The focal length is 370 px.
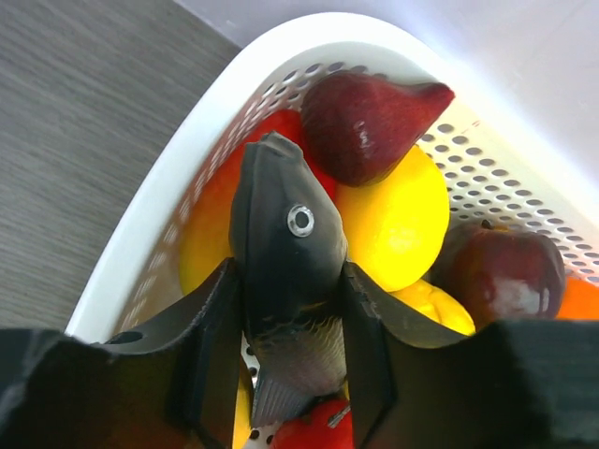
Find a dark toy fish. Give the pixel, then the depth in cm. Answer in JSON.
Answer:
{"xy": [285, 248], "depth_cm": 11.6}

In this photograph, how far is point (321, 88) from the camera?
0.154 metres

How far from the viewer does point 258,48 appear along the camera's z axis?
0.128 metres

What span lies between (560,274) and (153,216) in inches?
8.74

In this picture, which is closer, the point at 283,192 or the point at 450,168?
the point at 283,192

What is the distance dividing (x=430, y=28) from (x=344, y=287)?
115mm

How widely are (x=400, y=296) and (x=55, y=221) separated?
0.594ft

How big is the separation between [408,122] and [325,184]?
48 millimetres

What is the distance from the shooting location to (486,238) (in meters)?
0.220

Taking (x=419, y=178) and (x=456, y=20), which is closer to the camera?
(x=456, y=20)

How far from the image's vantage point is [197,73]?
20.5 centimetres

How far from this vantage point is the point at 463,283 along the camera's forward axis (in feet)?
0.722

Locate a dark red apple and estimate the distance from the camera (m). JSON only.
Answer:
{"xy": [501, 271], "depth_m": 0.209}

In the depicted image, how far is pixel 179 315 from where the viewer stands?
90 millimetres

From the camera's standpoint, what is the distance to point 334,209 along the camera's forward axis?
130 millimetres

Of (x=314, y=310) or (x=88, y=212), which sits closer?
(x=314, y=310)

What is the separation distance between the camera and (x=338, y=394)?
19.0cm

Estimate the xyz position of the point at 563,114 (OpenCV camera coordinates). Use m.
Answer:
(0.119, -0.051, 0.164)

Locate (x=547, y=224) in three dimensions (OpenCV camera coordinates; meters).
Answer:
(0.159, -0.002, 0.234)
